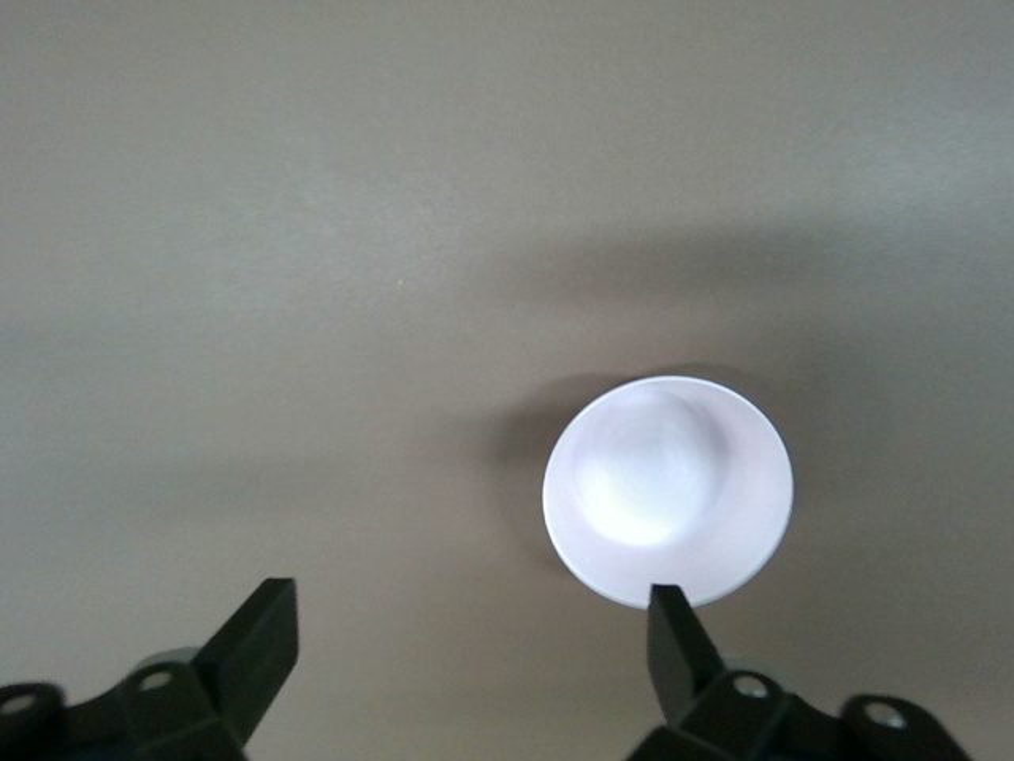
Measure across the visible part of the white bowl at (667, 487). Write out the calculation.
True span ≈ 12.0 cm
Edge pixels: (544, 492), (791, 492)
Span in the image = 791 − 544 = 247 px
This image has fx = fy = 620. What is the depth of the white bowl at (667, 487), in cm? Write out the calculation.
Depth = focal length × true span ÷ span in the image = 620 × 12.0 ÷ 247 = 30.1 cm
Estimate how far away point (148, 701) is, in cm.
10.2
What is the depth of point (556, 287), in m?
0.32
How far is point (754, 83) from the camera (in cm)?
29.5
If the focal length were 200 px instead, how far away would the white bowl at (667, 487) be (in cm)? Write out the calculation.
Depth = focal length × true span ÷ span in the image = 200 × 12.0 ÷ 247 = 9.7 cm
